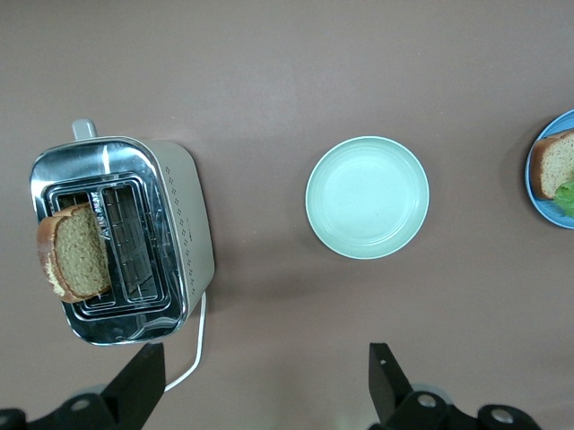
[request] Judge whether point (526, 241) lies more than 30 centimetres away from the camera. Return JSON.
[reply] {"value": true}
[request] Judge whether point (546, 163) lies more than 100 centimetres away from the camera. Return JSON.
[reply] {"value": false}
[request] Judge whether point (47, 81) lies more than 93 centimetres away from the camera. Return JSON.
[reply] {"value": false}
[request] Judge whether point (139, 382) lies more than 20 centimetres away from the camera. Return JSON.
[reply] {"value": false}
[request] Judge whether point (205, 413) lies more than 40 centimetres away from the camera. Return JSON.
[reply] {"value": true}
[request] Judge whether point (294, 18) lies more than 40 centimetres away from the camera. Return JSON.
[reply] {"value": true}
